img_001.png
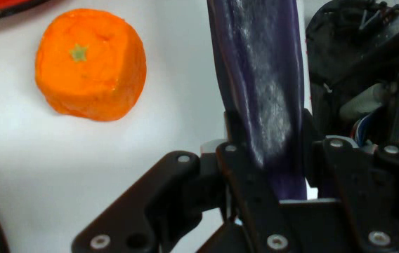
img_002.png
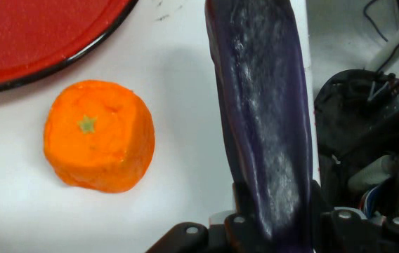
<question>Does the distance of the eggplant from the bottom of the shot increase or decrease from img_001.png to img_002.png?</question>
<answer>decrease</answer>
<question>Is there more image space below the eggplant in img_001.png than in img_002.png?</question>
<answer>yes</answer>
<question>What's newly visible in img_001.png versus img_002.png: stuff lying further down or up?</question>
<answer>down</answer>
